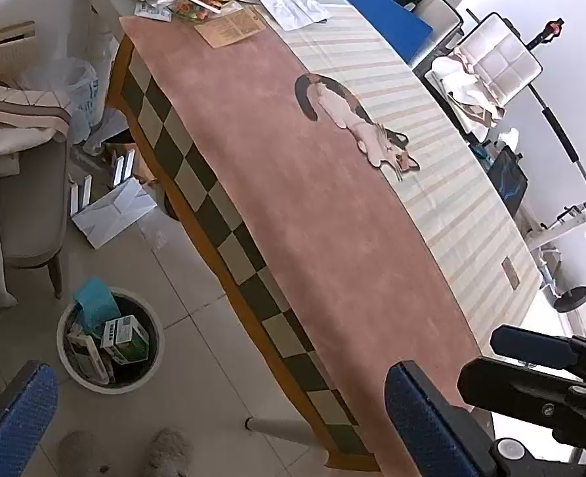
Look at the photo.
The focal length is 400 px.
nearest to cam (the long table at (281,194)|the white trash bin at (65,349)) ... The long table.
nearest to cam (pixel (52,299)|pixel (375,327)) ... Pixel (375,327).
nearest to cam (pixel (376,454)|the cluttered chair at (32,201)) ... Pixel (376,454).
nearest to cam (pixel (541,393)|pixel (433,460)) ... Pixel (433,460).
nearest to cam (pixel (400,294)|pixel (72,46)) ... Pixel (400,294).
